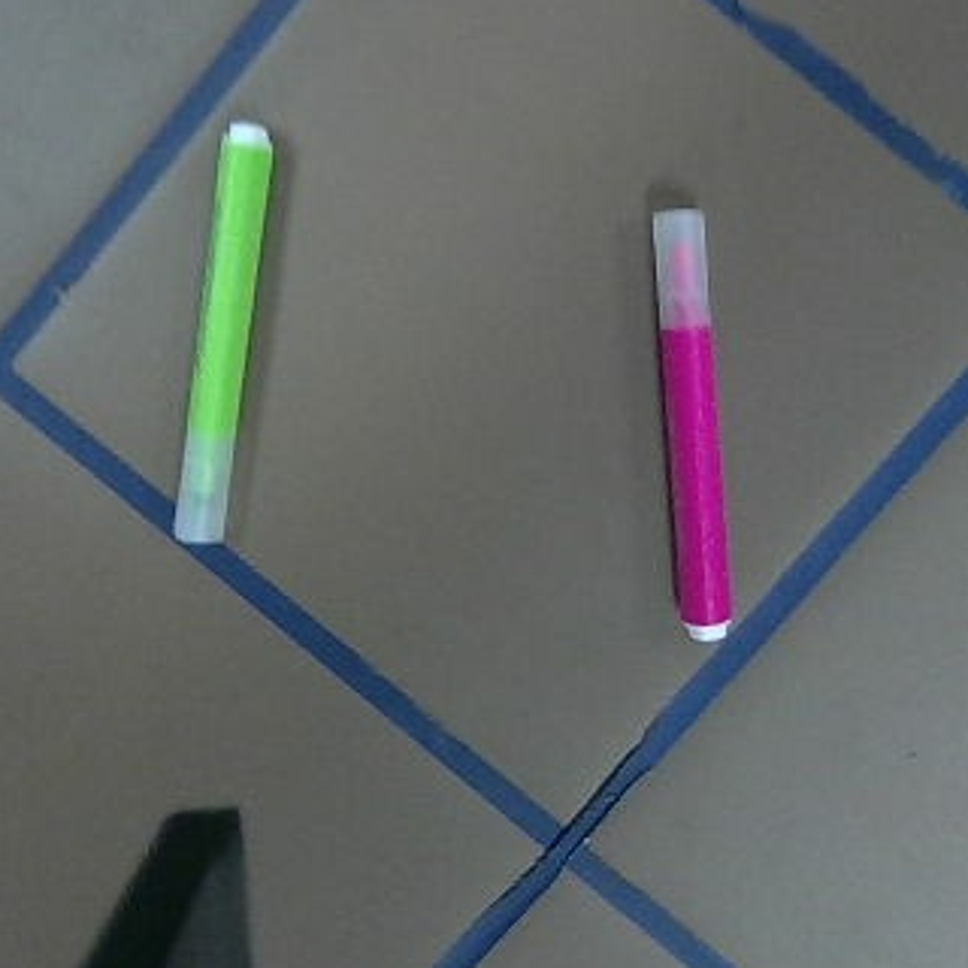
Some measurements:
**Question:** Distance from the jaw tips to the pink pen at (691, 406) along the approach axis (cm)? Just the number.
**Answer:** 26.4

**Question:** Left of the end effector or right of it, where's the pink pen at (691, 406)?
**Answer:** right

